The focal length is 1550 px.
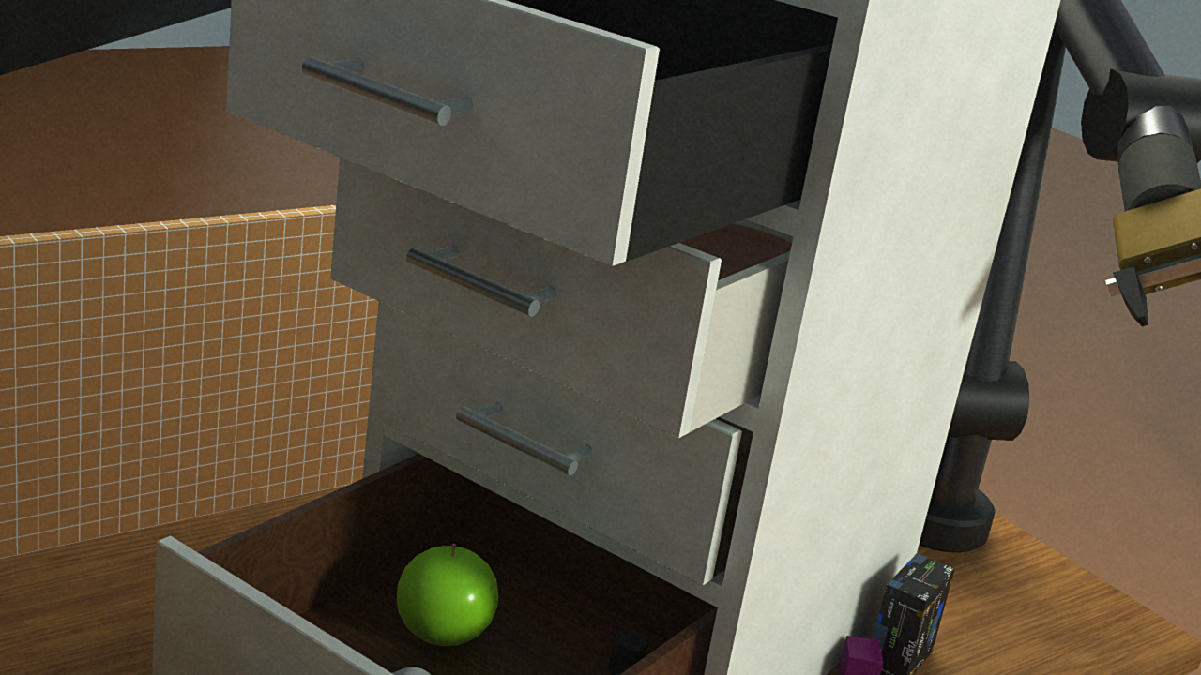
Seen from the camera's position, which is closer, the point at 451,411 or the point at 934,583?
the point at 451,411

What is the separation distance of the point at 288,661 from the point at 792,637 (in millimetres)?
382

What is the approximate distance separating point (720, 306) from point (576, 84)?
0.643 feet

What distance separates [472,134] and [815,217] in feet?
0.746

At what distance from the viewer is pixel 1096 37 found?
131.3 centimetres

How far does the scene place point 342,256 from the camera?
1090 millimetres

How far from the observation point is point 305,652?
98.6cm

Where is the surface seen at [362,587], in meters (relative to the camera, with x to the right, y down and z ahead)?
(-0.191, 0.200, 1.242)

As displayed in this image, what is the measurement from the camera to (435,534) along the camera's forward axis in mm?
1311

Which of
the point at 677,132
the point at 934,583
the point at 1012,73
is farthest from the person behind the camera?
the point at 934,583

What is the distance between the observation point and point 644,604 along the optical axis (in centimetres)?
124.0

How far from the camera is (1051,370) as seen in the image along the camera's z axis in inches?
158.97

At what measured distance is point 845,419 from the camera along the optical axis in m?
1.095

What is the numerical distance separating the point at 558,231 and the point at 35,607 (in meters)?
0.605

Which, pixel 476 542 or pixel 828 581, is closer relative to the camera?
pixel 828 581

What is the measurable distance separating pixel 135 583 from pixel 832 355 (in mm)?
593

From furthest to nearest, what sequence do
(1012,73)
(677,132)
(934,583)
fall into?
1. (934,583)
2. (1012,73)
3. (677,132)

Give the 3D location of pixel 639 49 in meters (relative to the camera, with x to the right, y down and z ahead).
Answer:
(0.019, -0.144, 0.774)

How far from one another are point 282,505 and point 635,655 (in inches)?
15.09

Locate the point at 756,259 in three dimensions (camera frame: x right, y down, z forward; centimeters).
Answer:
(12.1, -6.1, 120.3)

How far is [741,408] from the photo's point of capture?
1.019m

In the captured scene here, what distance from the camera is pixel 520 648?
1.197m
